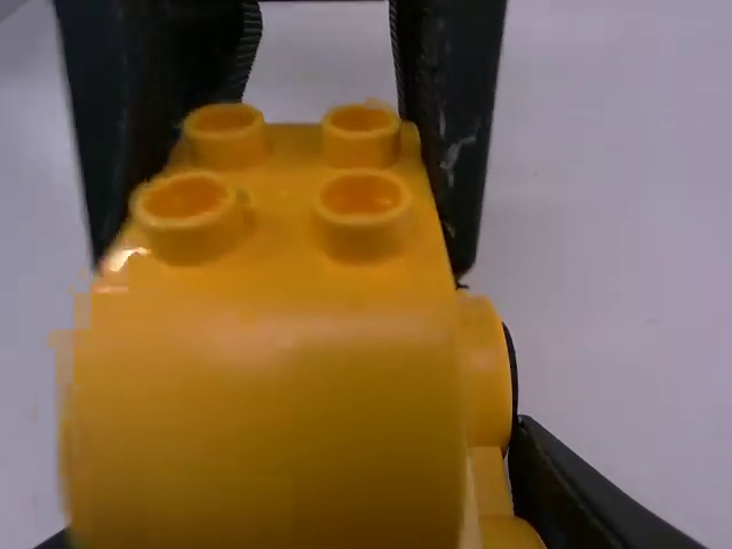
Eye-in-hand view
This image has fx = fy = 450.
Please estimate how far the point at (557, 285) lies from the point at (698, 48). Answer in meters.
0.222m or so.
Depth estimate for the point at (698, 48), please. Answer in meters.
Looks like 0.258m.
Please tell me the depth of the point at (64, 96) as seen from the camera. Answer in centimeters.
Around 23.5cm.
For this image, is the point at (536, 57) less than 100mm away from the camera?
no
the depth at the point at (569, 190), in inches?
Roughly 6.8in from the viewpoint.
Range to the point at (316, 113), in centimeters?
Roughly 21.7cm from the viewpoint.
